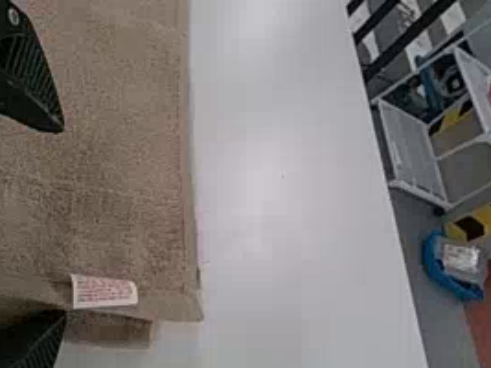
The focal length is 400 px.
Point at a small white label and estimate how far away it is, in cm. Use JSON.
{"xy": [98, 291], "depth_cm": 16.9}
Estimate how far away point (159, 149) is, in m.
0.24
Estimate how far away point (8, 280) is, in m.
0.17
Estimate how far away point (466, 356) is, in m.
1.66
